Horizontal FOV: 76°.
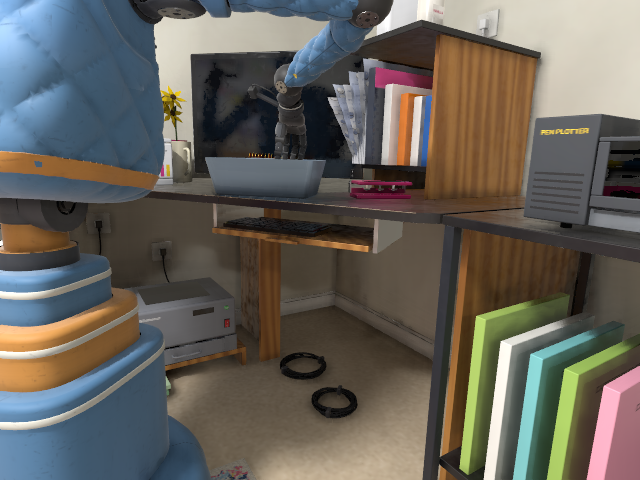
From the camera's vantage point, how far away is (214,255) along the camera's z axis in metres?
1.951

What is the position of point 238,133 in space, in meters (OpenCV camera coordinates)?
(-0.299, -0.391, 1.495)

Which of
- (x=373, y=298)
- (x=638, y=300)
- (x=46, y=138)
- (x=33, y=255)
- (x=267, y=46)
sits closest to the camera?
(x=46, y=138)

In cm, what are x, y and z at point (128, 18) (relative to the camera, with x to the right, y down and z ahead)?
(-30.6, -35.4, 65.1)

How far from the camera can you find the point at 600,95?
114.4cm

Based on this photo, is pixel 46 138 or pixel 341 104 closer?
pixel 46 138

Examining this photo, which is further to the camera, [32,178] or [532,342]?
[532,342]

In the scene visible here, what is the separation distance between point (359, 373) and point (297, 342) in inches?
14.69

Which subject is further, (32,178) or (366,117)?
(366,117)

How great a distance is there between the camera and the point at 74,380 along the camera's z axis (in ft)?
2.195

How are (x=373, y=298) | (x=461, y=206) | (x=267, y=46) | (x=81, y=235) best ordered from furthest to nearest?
(x=373, y=298), (x=267, y=46), (x=81, y=235), (x=461, y=206)

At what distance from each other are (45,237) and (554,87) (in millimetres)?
1388

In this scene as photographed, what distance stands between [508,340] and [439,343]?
139 millimetres

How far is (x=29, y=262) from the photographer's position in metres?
0.681

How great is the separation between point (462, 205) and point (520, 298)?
12.13 inches

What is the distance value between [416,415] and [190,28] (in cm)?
175.1

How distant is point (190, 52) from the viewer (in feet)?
5.674

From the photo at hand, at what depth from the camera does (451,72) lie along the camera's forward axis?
1.085 metres

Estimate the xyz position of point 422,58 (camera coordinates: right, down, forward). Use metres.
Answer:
(0.328, -0.580, 1.302)

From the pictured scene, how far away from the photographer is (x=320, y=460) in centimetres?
116.4

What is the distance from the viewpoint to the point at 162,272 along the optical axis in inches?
72.29

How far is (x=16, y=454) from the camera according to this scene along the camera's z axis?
60.8 centimetres

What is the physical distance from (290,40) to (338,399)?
1620 millimetres
